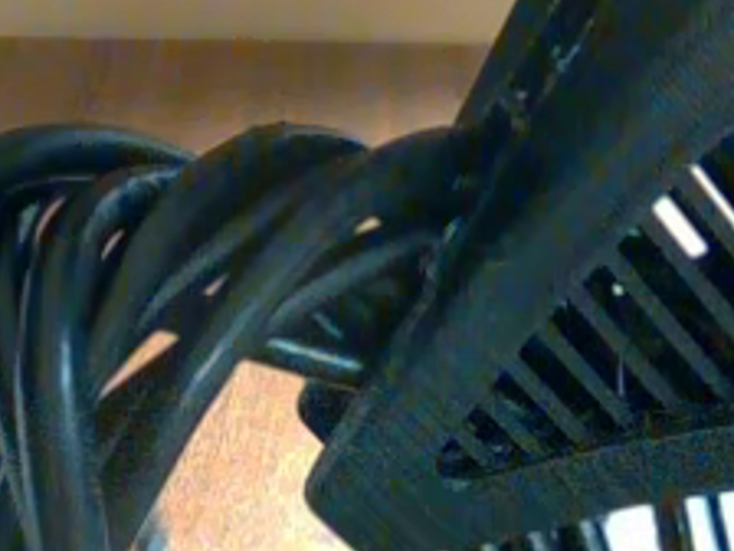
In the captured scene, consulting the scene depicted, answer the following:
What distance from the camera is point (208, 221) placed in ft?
0.344

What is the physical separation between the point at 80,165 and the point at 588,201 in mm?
50

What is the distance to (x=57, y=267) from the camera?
9.6cm

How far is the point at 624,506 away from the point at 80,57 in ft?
2.356

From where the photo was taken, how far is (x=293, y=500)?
484 millimetres

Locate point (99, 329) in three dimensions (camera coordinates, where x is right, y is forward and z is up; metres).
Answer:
(-0.025, 0.097, -0.005)

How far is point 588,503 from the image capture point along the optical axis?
0.409ft

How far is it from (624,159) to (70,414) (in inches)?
2.14

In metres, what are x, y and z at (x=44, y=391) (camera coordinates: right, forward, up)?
(-0.028, 0.090, -0.010)

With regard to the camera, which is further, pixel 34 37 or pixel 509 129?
pixel 34 37

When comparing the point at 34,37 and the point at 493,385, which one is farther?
the point at 34,37

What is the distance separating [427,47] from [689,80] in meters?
0.709

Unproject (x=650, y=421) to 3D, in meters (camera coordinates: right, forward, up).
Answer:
(0.029, 0.121, -0.016)

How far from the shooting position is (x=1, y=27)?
799mm

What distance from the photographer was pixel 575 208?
0.346 ft

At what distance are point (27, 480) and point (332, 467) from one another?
0.148 ft

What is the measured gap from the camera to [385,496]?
4.97 inches

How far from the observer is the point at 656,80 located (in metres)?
0.098

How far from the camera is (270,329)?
114mm

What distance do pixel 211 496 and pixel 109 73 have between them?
0.389 m
